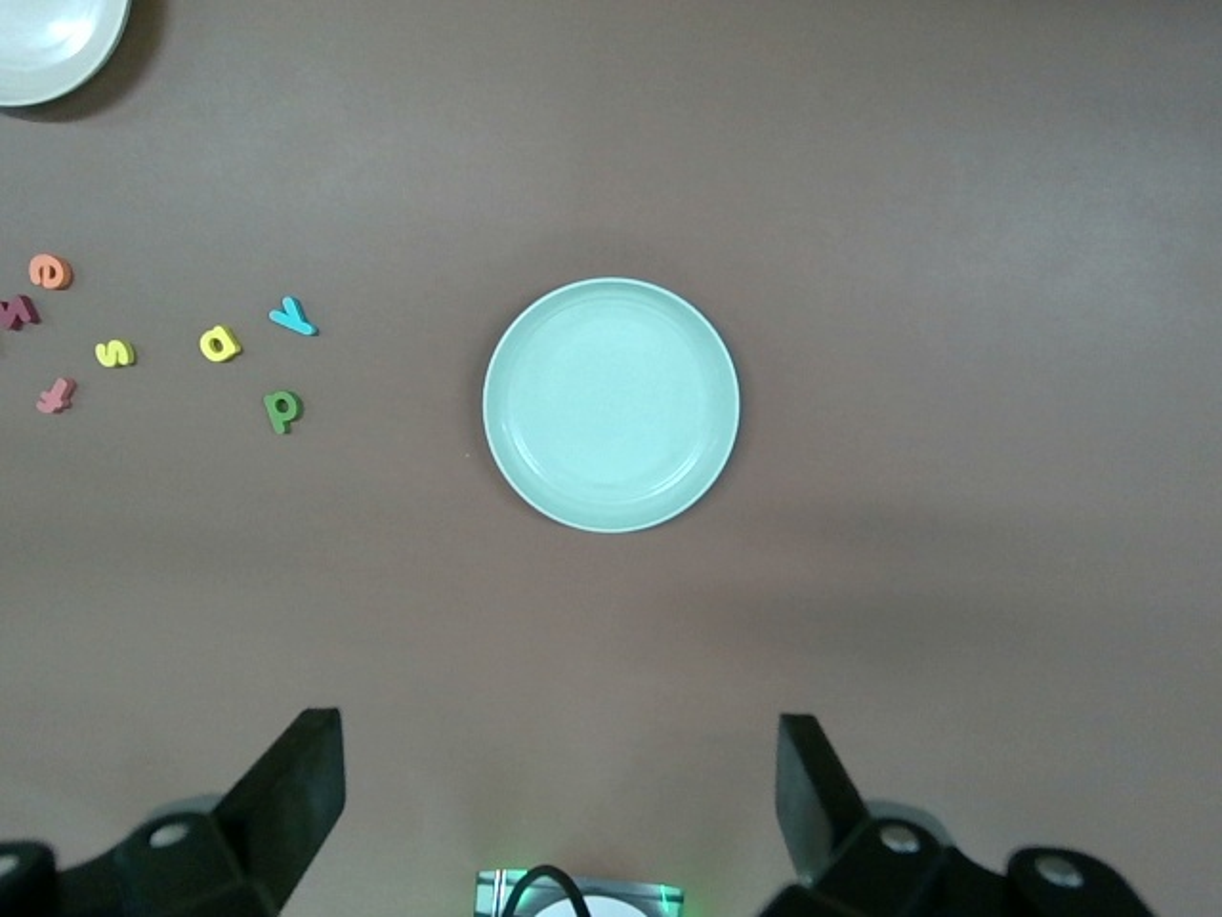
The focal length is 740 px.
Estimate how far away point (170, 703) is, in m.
0.650
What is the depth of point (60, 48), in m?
0.531
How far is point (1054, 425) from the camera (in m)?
0.599
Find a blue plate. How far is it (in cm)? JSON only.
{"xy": [613, 383], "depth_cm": 58.7}
